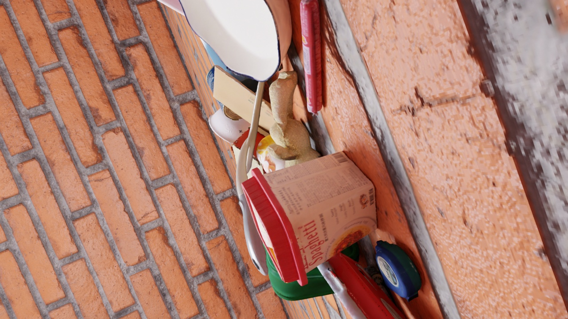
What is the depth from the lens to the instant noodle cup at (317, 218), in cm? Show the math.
Edge pixels: (254, 168), (304, 285)
Physical size across the line of sight ≈ 14.4 cm
Apparent size = √((304 - 254)² + (285 - 168)²) = 127 px
Focal length ≈ 410 px
Distance from the camera = focal length × physical size / apparent size = 410 × 14.4 / 127 = 46.5 cm
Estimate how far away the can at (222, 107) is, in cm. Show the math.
Edge pixels: (209, 70), (236, 120)
Physical size across the line of sight ≈ 12.1 cm
Apparent size = √((236 - 209)² + (120 - 70)²) = 57 px
Distance from the camera = focal length × physical size / apparent size = 410 × 12.1 / 57 = 87.0 cm
